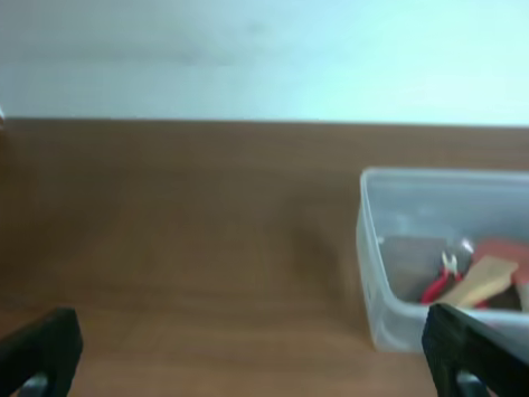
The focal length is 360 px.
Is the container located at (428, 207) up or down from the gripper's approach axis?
Move down.
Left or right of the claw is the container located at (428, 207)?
Right, as far as I can tell.
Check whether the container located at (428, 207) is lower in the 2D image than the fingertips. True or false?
False.
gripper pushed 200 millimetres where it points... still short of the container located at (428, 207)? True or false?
True.
